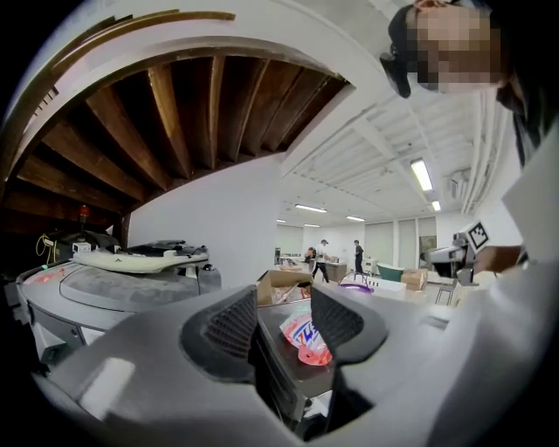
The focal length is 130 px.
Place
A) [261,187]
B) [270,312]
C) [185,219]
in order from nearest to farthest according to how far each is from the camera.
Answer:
[270,312] < [185,219] < [261,187]

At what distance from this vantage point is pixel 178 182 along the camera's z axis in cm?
116.4

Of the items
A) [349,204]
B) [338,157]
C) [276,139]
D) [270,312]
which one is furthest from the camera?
[349,204]

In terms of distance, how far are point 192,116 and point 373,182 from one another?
328.6cm

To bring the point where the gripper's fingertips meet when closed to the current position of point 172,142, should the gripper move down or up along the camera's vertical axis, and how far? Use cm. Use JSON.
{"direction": "up", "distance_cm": 58.0}

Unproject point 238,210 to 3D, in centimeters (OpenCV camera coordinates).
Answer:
(-51.7, -13.4, 149.6)

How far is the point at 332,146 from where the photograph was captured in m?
1.722

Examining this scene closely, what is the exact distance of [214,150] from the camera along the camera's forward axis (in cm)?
105.2

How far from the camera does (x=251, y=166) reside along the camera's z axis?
1573 millimetres

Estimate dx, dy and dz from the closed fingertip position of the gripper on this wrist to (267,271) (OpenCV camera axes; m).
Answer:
(-0.137, 0.392, 1.021)

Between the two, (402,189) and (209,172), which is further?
(402,189)

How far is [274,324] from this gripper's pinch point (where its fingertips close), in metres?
0.539

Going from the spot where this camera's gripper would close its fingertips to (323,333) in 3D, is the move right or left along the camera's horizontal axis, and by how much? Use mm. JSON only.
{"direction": "right", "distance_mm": 27}

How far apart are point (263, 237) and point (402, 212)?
5.562 m

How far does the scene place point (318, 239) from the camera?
18.777 ft

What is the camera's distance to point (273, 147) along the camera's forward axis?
5.170ft

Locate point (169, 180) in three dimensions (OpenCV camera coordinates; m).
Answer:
(-1.187, -0.446, 1.112)

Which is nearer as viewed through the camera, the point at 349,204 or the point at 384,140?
the point at 384,140

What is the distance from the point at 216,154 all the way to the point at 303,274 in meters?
1.540

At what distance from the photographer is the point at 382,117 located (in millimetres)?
1040

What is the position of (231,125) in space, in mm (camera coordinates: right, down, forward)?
(-411, -783, 881)

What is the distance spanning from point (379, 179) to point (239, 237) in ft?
9.587

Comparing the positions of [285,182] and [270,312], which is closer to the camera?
[270,312]

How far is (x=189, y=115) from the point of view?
0.597 m

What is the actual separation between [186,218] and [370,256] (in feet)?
21.773

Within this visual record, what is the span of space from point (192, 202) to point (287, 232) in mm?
4479

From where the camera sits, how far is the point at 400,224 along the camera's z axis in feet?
14.635
